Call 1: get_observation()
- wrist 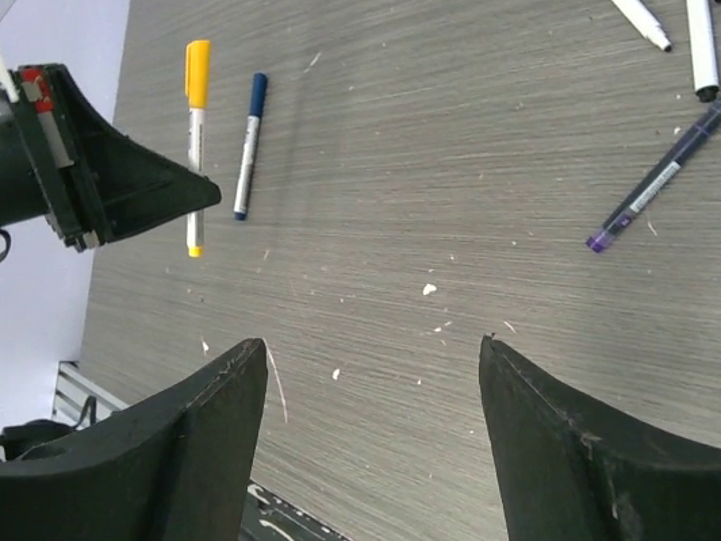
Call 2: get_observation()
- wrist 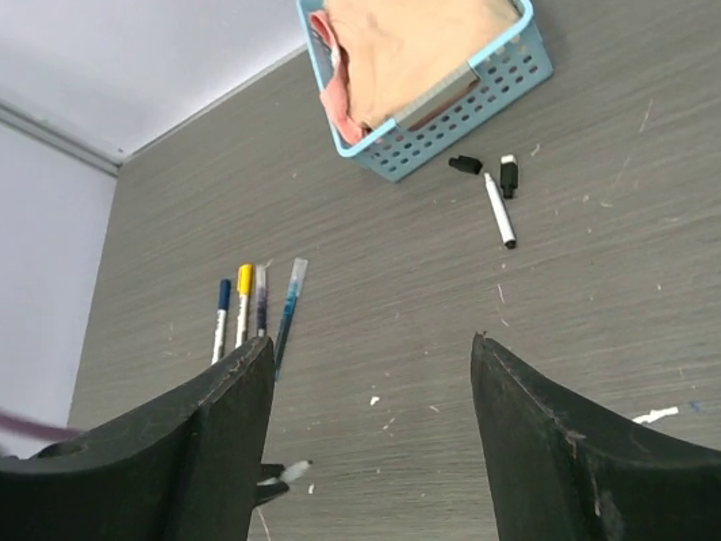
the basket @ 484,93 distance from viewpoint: 19 inches
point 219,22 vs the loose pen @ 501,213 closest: the loose pen @ 501,213
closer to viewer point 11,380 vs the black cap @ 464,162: the black cap @ 464,162
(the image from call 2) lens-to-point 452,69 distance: 19 inches
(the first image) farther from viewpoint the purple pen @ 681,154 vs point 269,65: point 269,65
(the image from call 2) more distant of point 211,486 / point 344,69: point 344,69
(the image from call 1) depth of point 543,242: 12 inches
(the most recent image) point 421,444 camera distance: 18 inches
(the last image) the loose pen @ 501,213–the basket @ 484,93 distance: 4 inches
